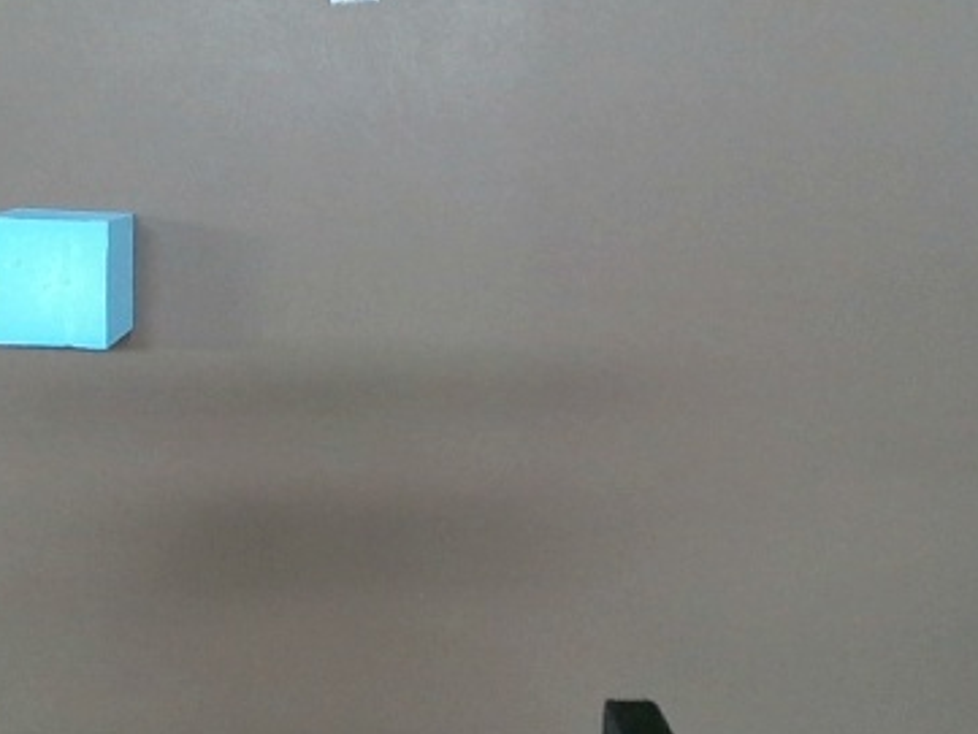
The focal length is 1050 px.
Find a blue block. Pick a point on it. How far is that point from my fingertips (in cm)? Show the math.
Where the fingertips would meet: at (297, 720), depth: about 16.4 cm
Blue block: at (58, 269), depth: about 49.5 cm
Ahead = object depth - fingertip depth = 49.5 - 16.4 = 33.1 cm
Right of the fingertips: about -13.3 cm
Down from the fingertips: about -8.8 cm
Distance = sqrt(ahead^2 + right^2 + down^2) = sqrt(33.1^2 + (-13.3)^2 + (-8.8)^2) = 36.7 cm
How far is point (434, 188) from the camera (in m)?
0.541
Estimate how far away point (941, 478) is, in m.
0.573
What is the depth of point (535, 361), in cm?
55.9
